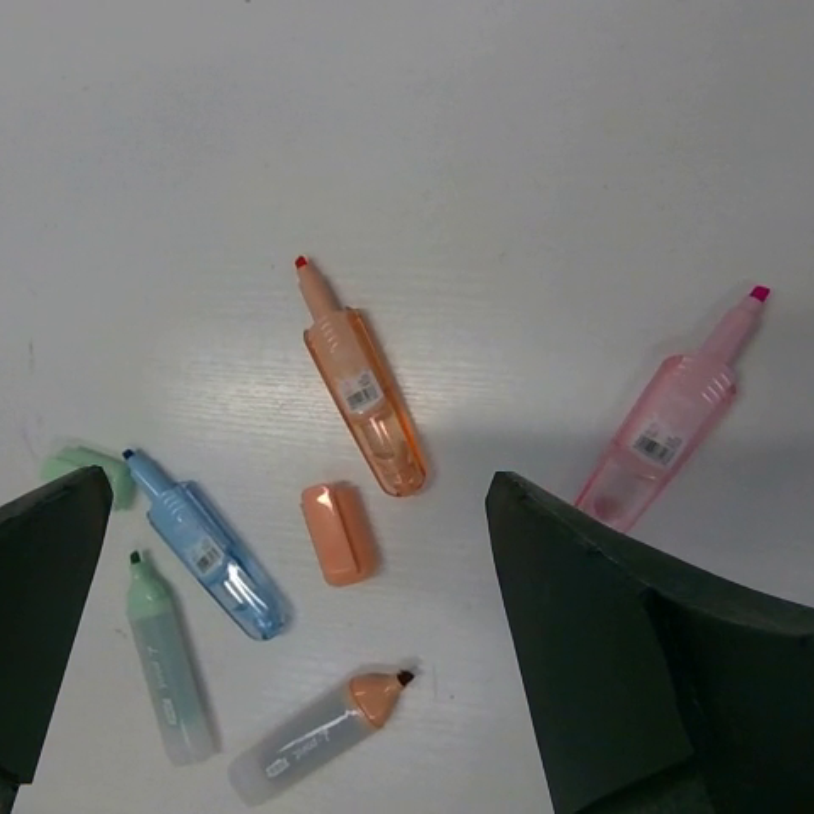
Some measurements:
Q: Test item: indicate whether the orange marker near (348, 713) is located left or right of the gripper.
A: Right
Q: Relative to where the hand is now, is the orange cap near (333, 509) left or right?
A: Right
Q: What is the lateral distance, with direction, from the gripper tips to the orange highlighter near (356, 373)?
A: 2.1 centimeters to the right
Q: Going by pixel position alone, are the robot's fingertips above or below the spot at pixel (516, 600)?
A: Above
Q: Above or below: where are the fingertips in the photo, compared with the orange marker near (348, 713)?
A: Above
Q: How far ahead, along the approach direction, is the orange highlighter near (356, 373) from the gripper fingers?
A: 11.0 centimeters
